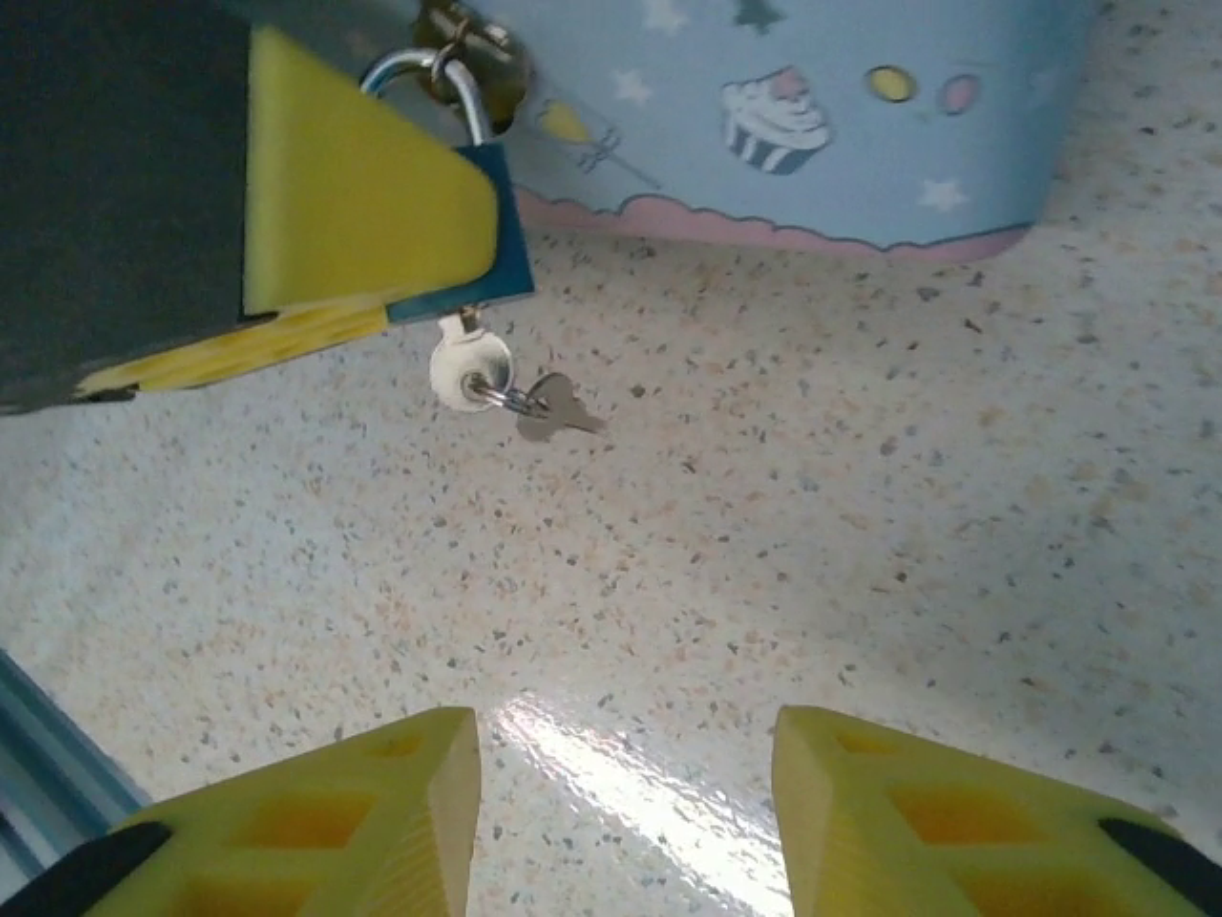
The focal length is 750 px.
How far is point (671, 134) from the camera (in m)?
0.12
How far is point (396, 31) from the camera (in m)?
0.12
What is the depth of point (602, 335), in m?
0.20
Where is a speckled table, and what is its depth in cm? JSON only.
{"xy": [858, 516], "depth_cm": 16.2}
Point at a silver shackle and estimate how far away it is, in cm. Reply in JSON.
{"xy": [472, 111], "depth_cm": 11.8}
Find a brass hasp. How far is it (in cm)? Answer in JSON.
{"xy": [468, 37], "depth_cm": 11.6}
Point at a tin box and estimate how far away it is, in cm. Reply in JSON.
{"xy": [802, 115], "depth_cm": 10.8}
